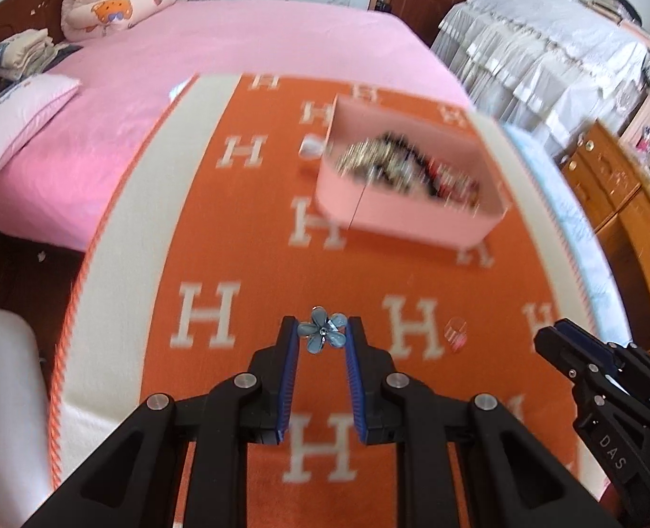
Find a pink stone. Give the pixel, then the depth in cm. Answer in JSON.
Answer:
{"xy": [455, 330], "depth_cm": 24.0}

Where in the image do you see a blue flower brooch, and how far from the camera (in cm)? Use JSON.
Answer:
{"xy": [324, 335], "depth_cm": 12.4}

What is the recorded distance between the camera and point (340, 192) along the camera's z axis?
245 millimetres

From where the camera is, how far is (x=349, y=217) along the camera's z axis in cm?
26.2

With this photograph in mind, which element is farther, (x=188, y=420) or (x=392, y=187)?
(x=392, y=187)

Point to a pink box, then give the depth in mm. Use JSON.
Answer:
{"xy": [407, 218], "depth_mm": 254}

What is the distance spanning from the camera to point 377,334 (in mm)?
227

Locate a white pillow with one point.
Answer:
(22, 113)

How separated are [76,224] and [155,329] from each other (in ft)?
2.082

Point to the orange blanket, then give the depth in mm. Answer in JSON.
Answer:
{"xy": [245, 241], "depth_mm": 249}

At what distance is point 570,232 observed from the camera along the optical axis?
35.5 centimetres

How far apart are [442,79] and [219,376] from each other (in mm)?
1209

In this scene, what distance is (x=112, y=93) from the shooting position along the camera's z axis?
0.591 meters

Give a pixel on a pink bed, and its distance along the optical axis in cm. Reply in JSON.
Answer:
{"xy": [150, 61], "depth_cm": 71.3}

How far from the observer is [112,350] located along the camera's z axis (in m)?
0.178

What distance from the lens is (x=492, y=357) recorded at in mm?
234

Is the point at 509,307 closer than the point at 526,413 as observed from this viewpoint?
No

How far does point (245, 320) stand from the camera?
21.5cm

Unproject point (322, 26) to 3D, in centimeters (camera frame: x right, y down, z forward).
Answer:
(-1.0, -114.2, 107.9)

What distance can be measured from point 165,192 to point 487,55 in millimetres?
2086

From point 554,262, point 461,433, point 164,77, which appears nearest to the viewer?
point 461,433

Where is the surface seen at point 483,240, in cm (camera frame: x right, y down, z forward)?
(18.1, -2.4, 30.1)

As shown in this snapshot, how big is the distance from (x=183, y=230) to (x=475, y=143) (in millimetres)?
349
